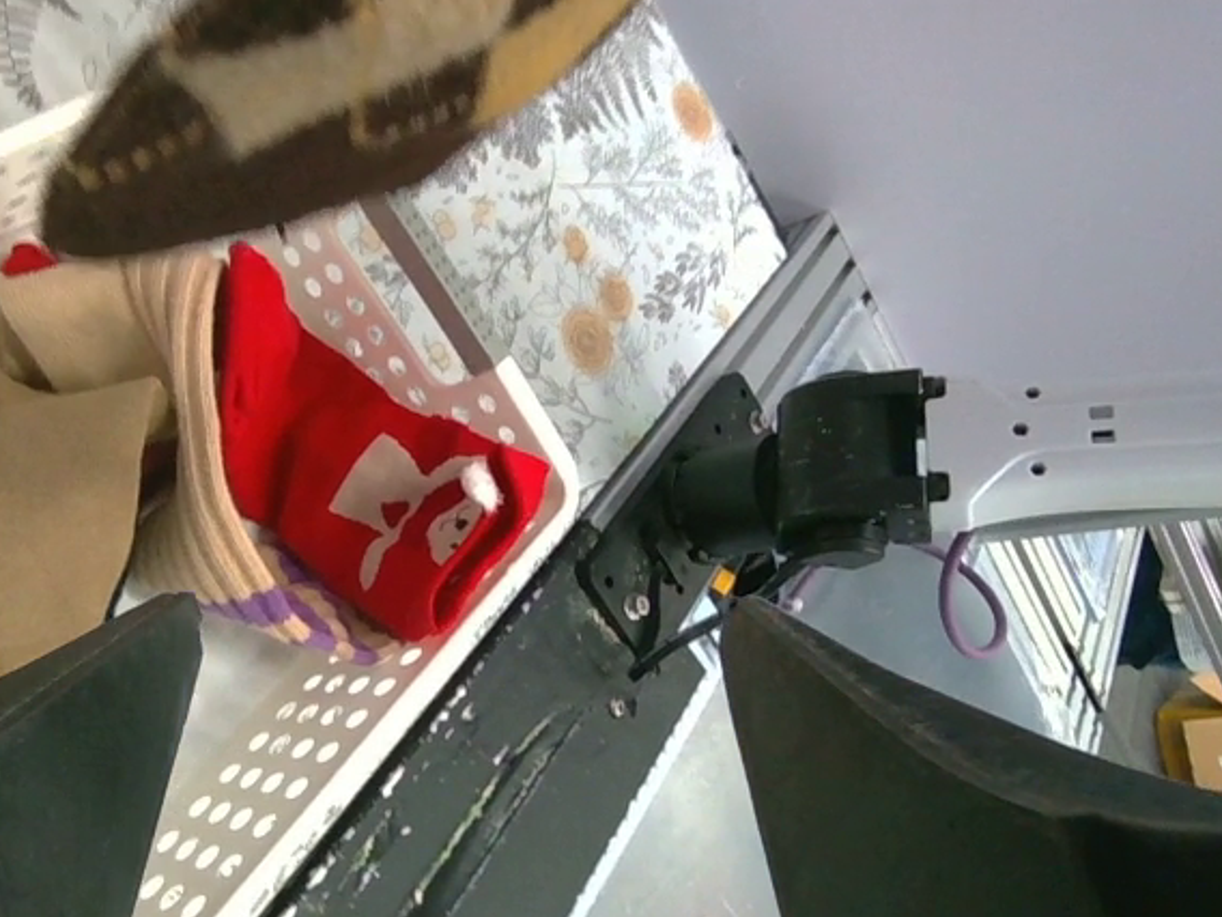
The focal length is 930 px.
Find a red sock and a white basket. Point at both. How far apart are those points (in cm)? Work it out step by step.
Red sock: at (399, 498), depth ~ 35.4 cm
White basket: at (302, 717), depth ~ 33.0 cm
Offset in the image plane ~ 8.5 cm
Depth offset = 35.4 - 33.0 = 2.4 cm
Distance = sqrt(offset in the image plane**2 + depth offset**2) = sqrt(8.5**2 + 2.4**2) = 8.8 cm
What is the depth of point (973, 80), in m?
0.607
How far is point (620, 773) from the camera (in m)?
0.473
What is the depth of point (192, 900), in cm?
26.8
